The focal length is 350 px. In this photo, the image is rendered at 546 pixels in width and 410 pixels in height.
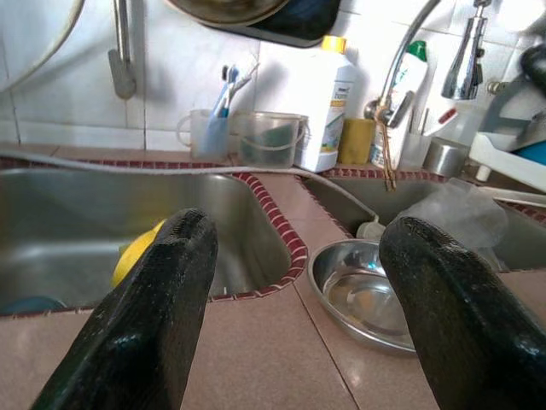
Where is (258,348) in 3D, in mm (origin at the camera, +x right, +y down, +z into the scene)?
(-12, 104, 245)

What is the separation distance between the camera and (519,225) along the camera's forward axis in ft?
2.06

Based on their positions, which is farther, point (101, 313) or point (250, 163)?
point (250, 163)

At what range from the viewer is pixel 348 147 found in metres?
0.71

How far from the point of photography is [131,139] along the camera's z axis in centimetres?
60.8

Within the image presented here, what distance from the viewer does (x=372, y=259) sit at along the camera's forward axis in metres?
0.35

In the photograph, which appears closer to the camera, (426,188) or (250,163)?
(250,163)

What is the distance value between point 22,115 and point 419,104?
71.2 cm

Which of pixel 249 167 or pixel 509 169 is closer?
pixel 249 167

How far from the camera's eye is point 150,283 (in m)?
0.07

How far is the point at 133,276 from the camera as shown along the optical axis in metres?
0.07

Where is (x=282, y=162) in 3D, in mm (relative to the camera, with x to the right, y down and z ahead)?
(13, -68, 591)

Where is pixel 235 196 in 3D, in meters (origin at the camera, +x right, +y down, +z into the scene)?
(-0.067, -0.011, 0.576)

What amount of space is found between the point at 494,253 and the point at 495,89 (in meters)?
0.37

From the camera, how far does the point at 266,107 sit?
656mm

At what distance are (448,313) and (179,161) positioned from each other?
0.57 meters

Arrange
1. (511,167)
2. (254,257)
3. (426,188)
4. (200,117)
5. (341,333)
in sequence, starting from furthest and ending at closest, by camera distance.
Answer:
(426,188) > (511,167) > (200,117) > (254,257) > (341,333)

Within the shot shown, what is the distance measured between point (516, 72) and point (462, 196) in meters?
0.32

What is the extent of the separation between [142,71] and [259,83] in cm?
20.1

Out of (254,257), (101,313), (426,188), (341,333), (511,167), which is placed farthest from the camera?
(426,188)

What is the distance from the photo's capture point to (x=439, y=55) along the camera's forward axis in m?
0.71

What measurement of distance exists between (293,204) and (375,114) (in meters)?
0.32

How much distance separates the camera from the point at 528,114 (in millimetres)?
763
